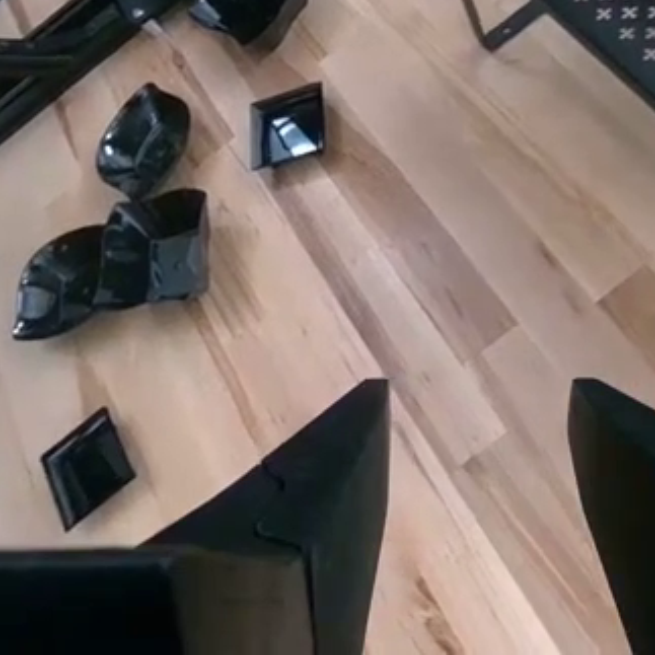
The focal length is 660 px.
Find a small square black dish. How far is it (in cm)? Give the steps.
Location: (86, 463)
Opposite edges: (54, 493), (121, 441)
Size in the image = sqrt((121 - 54)^2 + (493 - 441)^2) = 85 px
True size ≈ 5.9 cm
Depth = focal length * true size / size in the image = 660 * 5.9 / 85 = 45.8 cm
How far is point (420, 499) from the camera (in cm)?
39.1
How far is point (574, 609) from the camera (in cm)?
34.7
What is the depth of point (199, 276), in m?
0.47
